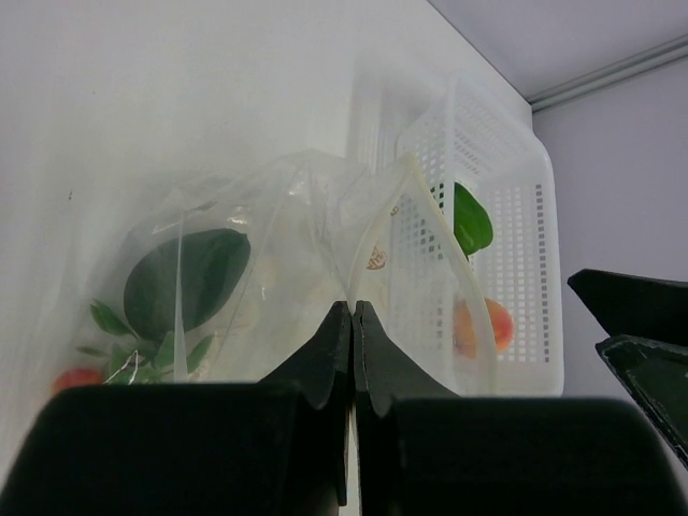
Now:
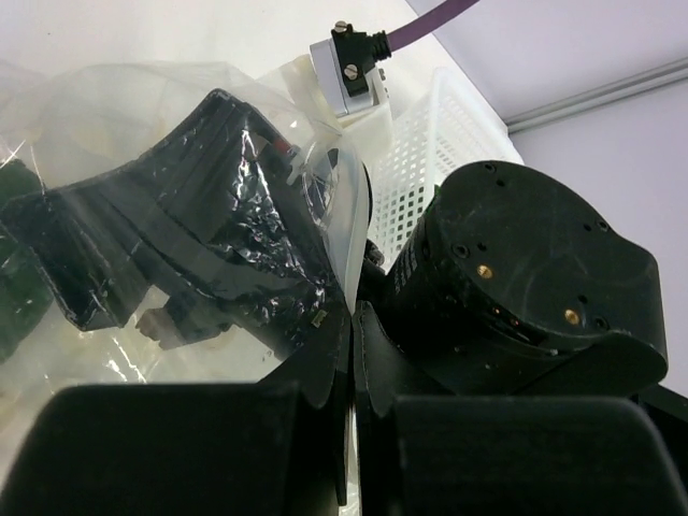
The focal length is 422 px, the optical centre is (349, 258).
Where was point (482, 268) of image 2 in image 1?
moved
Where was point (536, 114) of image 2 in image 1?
[558, 91]
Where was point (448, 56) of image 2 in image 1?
[465, 42]
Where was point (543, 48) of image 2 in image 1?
[562, 26]
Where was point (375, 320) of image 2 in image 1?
on the gripper
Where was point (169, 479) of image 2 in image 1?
on the gripper
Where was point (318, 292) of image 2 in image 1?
hidden
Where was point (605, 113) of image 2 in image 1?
[631, 86]
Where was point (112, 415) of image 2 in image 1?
on the gripper
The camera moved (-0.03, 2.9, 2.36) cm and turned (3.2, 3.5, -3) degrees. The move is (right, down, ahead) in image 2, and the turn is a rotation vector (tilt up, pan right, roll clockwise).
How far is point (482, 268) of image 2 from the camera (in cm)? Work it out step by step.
Match in image 1: it moved, so can't triangulate
Estimated depth ≈ 10.9 cm
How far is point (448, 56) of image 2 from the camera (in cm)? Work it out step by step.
Match in image 1: (465, 42)
Lens distortion: small
With the camera's turn undone = (465, 42) rotated by (-3.2, -3.5, 3) degrees = (445, 79)
Shift in y = 79 − 56 = 23 px
Pixels from centre = 79 − 258 = -179 px
Depth = (focal length × move down − pixels from centre × move ahead) / shift = (422 × 2.9 − (-179) × 2.36) / 23 = (1223.8 − (-422.44)) / 23 = 1646.24 / 23 = 71.6 cm
